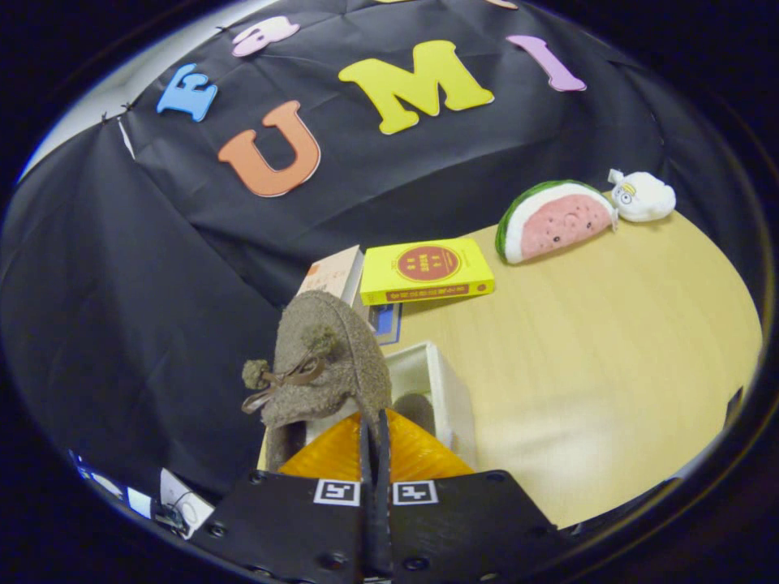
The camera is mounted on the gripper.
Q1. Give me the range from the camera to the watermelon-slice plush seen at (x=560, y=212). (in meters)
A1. 0.404 m

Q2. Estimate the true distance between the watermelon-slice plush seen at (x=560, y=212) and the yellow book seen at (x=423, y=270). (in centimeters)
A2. 32.1 cm

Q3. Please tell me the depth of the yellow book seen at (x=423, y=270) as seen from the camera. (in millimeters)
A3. 517 mm

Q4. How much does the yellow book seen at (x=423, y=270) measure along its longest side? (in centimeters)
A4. 26.1 cm

